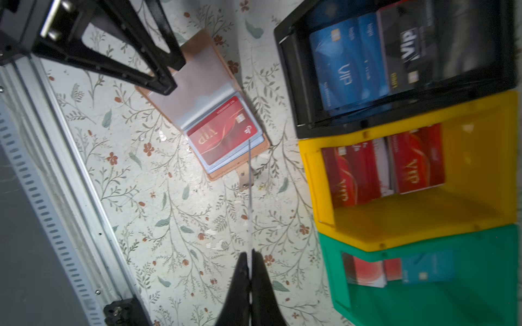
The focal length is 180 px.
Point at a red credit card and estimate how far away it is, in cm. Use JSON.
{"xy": [227, 127], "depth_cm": 25.0}
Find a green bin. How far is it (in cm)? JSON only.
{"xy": [454, 303], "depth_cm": 22.7}
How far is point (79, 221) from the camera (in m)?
0.320
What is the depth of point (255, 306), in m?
0.062
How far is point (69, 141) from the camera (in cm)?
29.1
